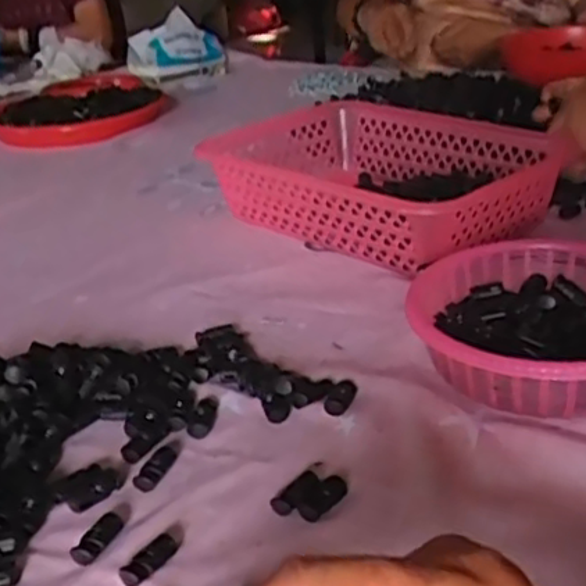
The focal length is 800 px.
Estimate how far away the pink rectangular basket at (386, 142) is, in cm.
74.6
